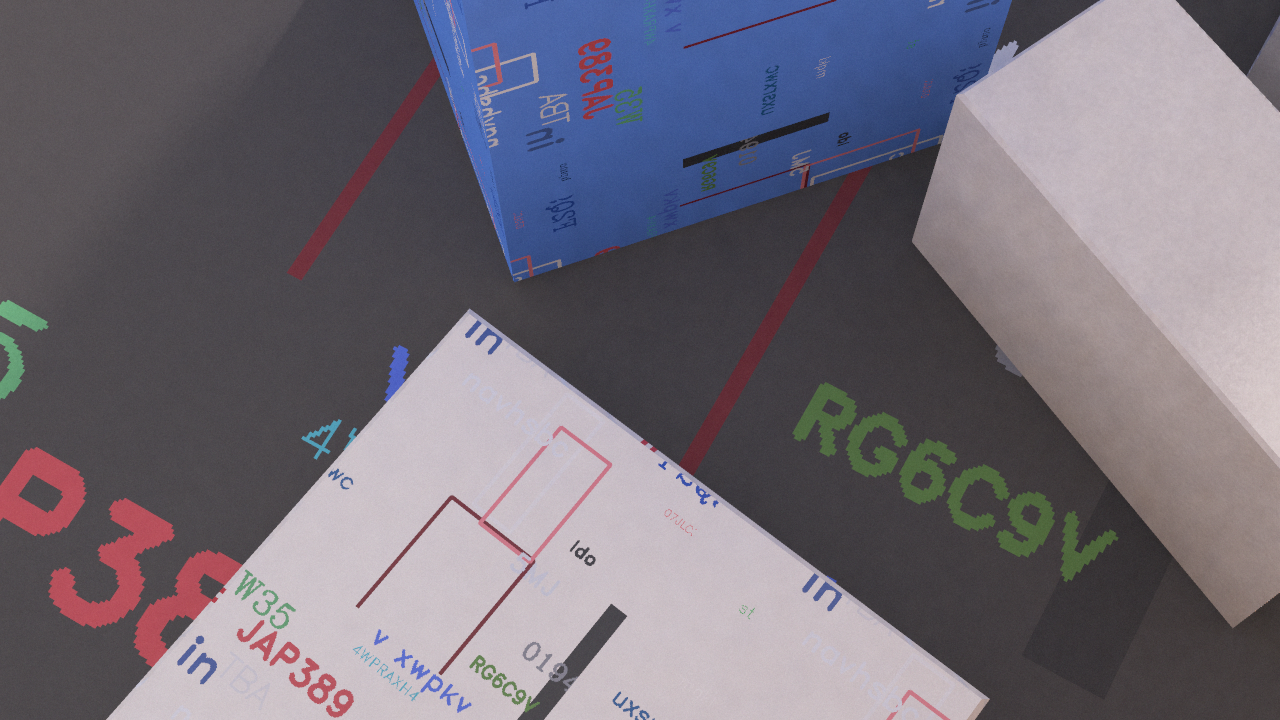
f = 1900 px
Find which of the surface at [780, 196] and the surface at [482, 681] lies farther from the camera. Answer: The surface at [780, 196].
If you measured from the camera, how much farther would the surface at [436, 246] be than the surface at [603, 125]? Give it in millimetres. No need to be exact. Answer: 39 millimeters.
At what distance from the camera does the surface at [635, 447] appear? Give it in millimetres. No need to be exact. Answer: Close to 245 millimeters.
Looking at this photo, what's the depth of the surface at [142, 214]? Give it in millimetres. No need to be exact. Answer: I'd say 286 millimeters.
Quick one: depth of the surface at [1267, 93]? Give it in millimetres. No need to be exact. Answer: About 281 millimeters.
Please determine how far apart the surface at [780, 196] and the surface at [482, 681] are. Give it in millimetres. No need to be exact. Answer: Just about 92 millimeters.
